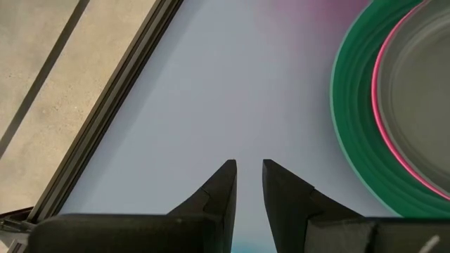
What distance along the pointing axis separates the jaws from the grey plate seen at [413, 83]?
Roughly 9.8 cm.

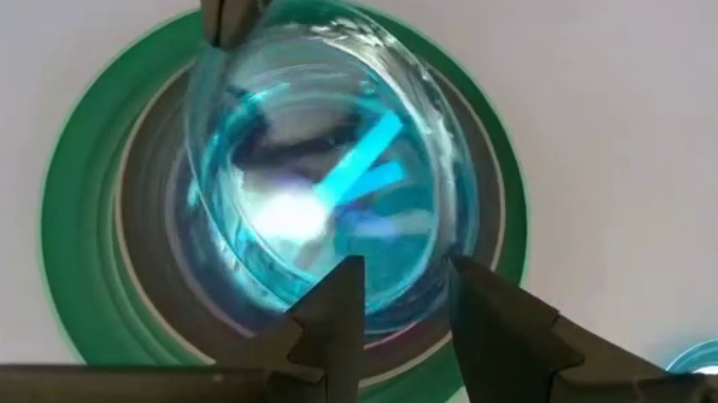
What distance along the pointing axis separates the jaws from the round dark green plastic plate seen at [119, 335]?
Roughly 7.6 cm.

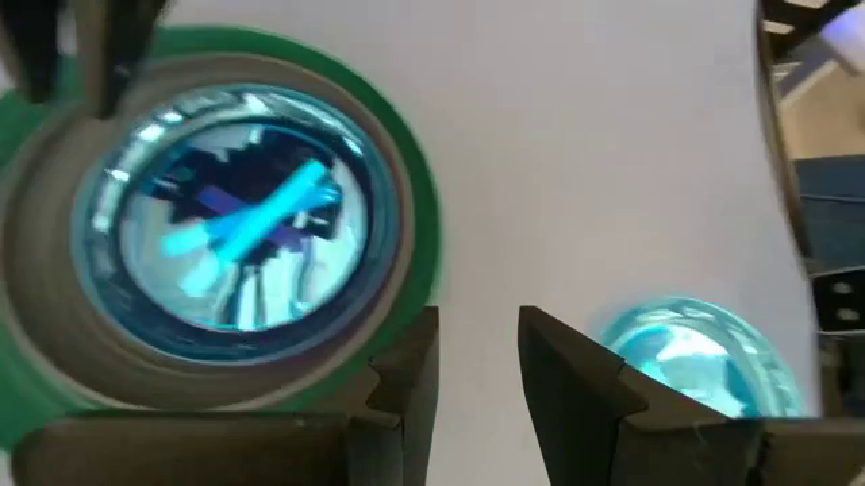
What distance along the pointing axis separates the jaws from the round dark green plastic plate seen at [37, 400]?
Roughly 5.9 cm.

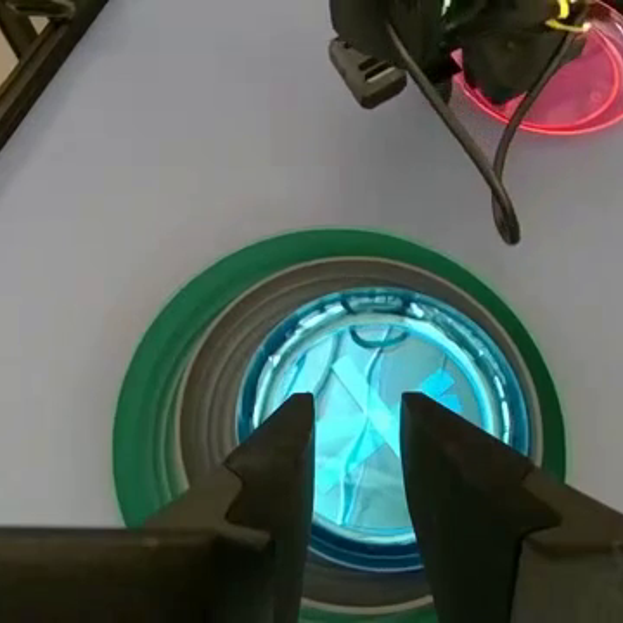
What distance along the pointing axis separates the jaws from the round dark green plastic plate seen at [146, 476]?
Roughly 16.2 cm.

